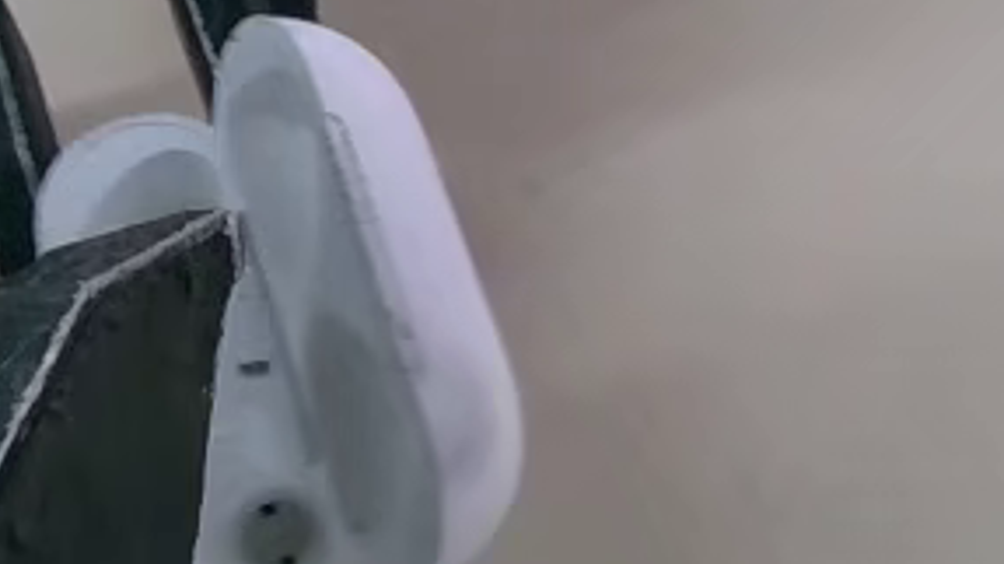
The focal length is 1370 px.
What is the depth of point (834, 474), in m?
0.192
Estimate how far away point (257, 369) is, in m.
0.120
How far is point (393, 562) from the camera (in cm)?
11.2
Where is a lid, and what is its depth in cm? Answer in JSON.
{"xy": [390, 341], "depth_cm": 10.6}
